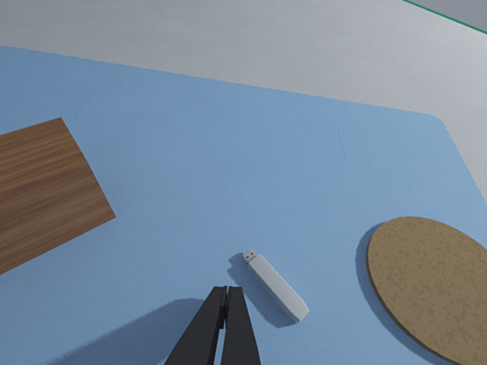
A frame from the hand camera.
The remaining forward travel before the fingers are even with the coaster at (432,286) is 0.016 m.
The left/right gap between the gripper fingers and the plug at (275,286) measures 0.027 m right.
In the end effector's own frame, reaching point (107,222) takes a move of 0.084 m left, 0.035 m up and 0.032 m forward.
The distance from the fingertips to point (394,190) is 0.160 m.
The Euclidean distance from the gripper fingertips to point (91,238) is 0.096 m.
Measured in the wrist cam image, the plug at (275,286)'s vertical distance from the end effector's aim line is 0.003 m up.
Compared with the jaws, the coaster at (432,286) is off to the right.
